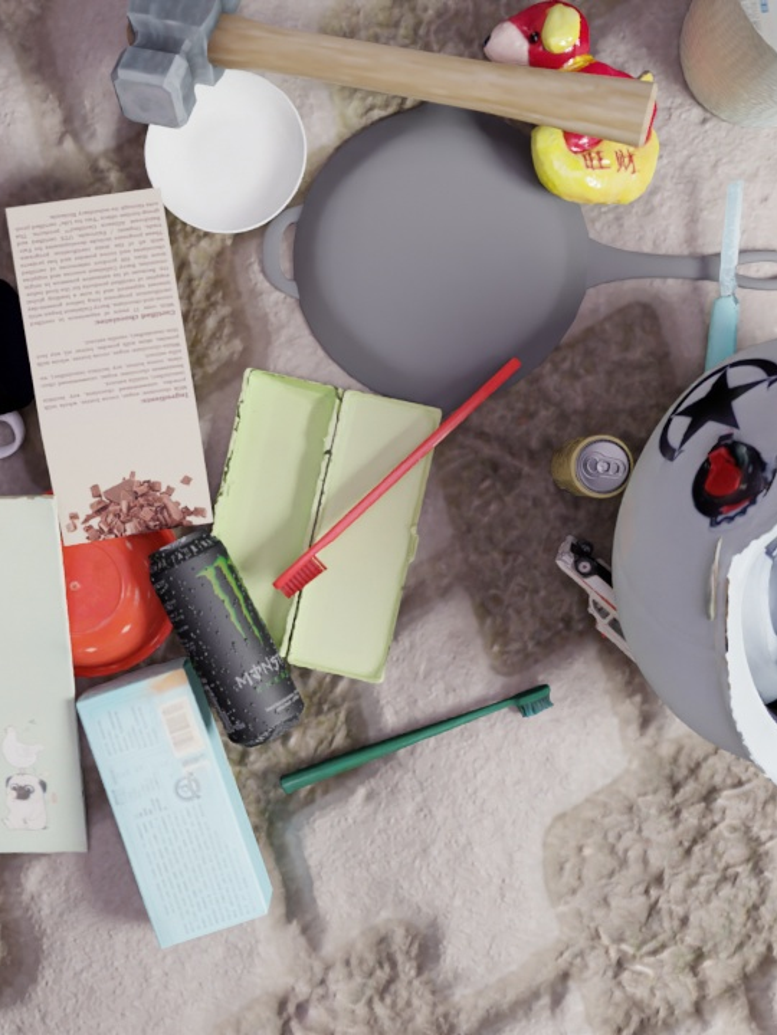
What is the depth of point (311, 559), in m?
0.84
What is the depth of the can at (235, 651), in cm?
83.4
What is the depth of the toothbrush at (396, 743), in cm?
87.6
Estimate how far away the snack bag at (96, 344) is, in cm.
83.3
